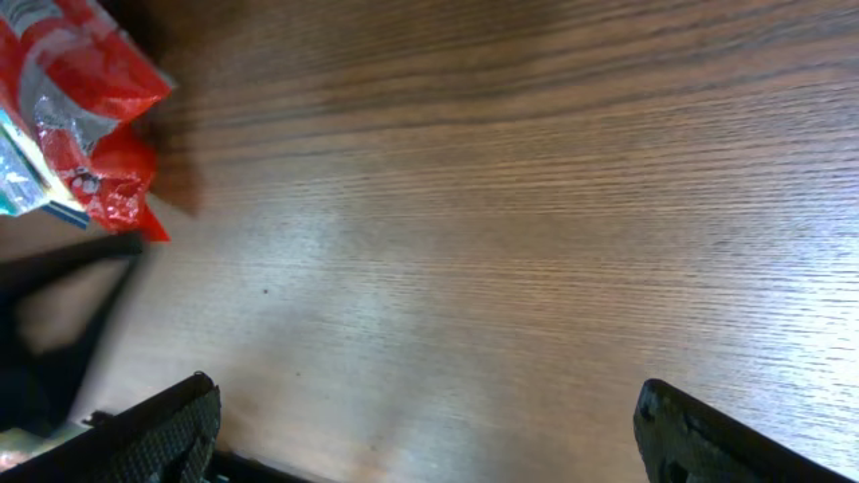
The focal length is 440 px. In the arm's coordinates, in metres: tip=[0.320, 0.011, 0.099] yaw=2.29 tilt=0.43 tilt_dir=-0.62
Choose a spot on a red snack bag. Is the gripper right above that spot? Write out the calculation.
Red snack bag: pixel (82, 82)
Where the gripper would land: (534, 207)
Offset right in the picture ~ -0.191 m
Offset up in the picture ~ 0.043 m
Picture right, in the arm's axes = (cos(yaw), sin(yaw)) = (cos(2.29), sin(2.29)) = (-0.659, 0.752)
Picture up, in the arm's axes = (-sin(yaw), cos(yaw)) = (-0.752, -0.659)
Move = offset right * picture right + offset up * picture up = -0.191 * (-0.659, 0.752) + 0.043 * (-0.752, -0.659) = (0.094, -0.172) m
New position = tip + move = (0.320, 0.011) + (0.094, -0.172) = (0.414, -0.161) m
Distance to move = sqrt(0.094**2 + (-0.172)**2) = 0.196 m
Lined up (within 0.02 m)? 0.196 >= 0.02, so no
